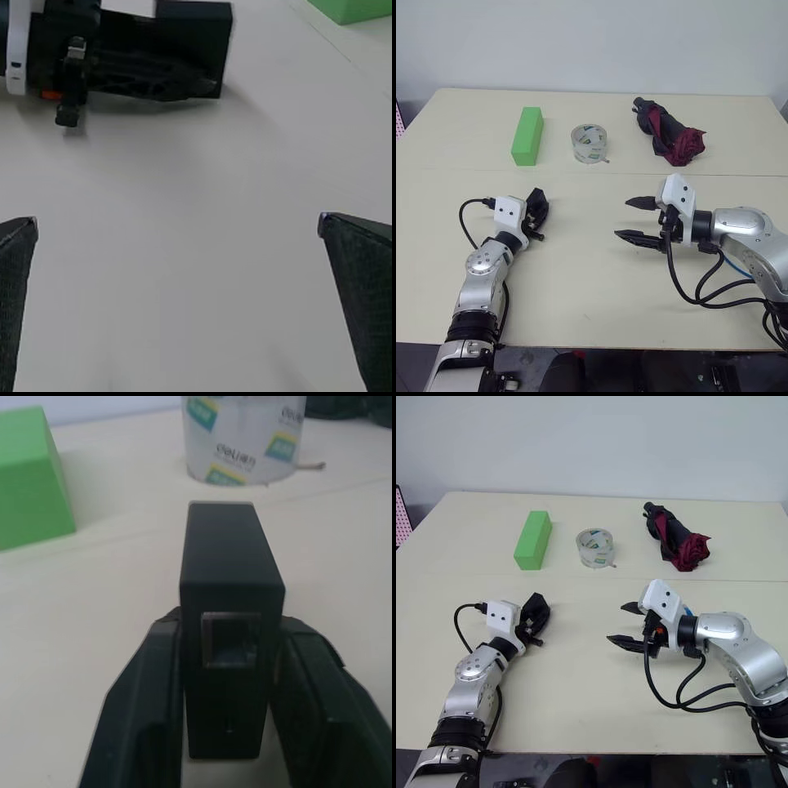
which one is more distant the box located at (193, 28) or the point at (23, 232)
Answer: The box located at (193, 28)
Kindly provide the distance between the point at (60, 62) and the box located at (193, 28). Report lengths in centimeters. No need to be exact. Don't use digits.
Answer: Eight centimetres
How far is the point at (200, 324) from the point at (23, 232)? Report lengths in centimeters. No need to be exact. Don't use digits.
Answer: Fourteen centimetres
